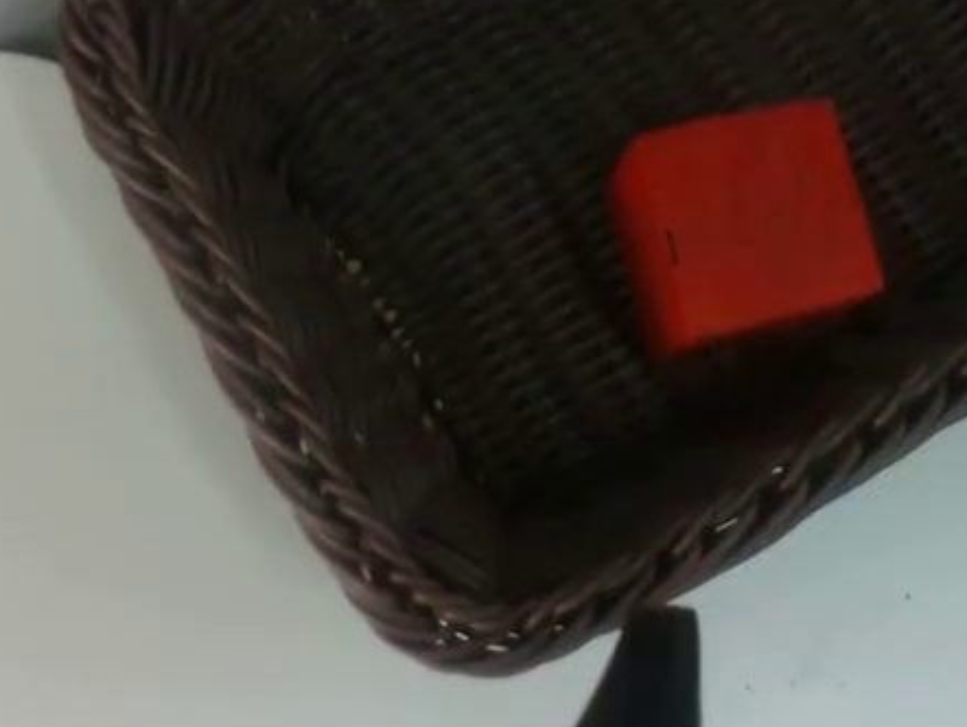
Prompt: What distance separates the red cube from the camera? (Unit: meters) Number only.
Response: 0.311

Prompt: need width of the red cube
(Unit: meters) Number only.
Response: 0.059

